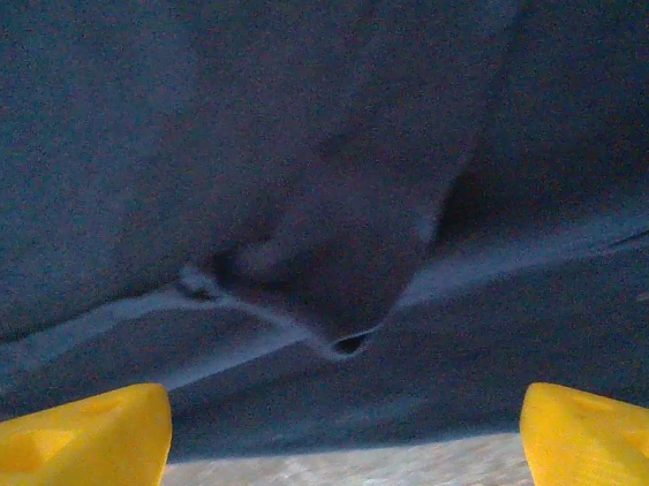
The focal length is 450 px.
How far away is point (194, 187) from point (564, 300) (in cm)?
15.4

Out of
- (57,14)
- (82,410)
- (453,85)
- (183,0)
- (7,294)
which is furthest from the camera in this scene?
(7,294)

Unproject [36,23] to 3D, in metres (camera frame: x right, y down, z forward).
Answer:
(-0.123, -0.094, 0.195)

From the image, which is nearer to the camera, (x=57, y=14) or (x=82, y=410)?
(x=82, y=410)

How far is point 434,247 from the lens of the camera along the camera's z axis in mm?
167

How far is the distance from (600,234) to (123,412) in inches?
5.75

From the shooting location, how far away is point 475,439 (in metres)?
0.193

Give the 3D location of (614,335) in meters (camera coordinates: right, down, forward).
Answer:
(0.104, 0.033, 0.156)

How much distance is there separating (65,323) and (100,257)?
0.187ft

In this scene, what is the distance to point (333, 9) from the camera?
0.494 feet

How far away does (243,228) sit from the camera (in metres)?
0.195

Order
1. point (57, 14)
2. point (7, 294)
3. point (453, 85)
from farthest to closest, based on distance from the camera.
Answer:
point (7, 294) > point (57, 14) > point (453, 85)

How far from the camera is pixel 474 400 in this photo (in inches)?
7.29

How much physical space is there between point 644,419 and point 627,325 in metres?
0.099

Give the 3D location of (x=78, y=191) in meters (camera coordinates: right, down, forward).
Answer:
(-0.119, -0.025, 0.222)

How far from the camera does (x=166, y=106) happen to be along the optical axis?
187mm

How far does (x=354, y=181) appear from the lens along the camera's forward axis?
0.170m

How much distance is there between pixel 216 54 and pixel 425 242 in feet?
0.350

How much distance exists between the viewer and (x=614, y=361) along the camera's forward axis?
0.522 ft

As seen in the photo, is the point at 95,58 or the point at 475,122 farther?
the point at 95,58

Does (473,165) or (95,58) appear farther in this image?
(95,58)

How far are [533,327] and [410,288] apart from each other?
1.87 inches

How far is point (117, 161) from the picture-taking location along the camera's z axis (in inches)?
8.13
